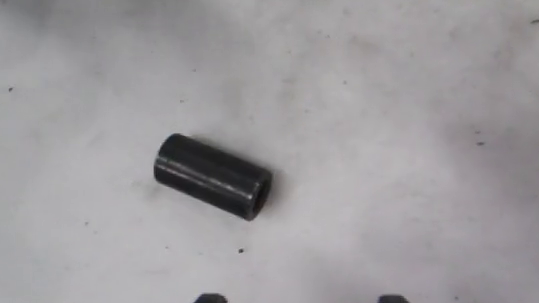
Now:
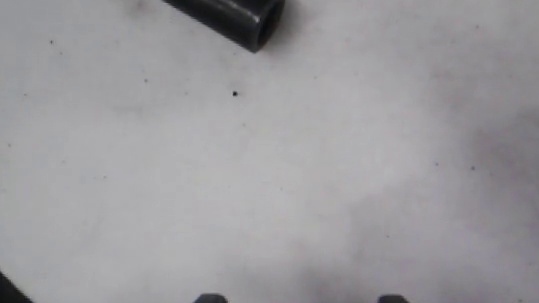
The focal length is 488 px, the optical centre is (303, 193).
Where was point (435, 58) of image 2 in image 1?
[404, 204]
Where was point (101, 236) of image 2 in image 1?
out of view
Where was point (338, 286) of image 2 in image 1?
out of view
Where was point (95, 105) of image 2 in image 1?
[125, 273]
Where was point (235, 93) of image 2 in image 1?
[241, 250]
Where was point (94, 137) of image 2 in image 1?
[125, 300]
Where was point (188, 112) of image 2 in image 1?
[203, 270]
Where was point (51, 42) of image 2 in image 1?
[85, 226]
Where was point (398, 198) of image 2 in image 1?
out of view
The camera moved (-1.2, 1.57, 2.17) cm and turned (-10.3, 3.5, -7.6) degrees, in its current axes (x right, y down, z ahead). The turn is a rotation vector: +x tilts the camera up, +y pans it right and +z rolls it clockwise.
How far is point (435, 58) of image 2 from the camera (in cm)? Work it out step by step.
Same point in image 1: (404, 204)
Lens distortion: small
Without the rotation = (404, 204) rotated by (10.3, -3.5, 7.6) degrees = (378, 128)
Shift in y = 128 - 58 = 70 px
Pixels from centre = 128 - 193 = -65 px
Depth = (focal length · move down - pixels from centre · move ahead) / shift = (488 · 1.57 - (-65) · 2.17) / 70 = (766.16 - (-141.05)) / 70 = 907.21 / 70 = 13.0 cm
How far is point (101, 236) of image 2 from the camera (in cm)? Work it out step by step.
Same point in image 1: out of view, so can't triangulate
Estimated depth ≈ 17.9 cm
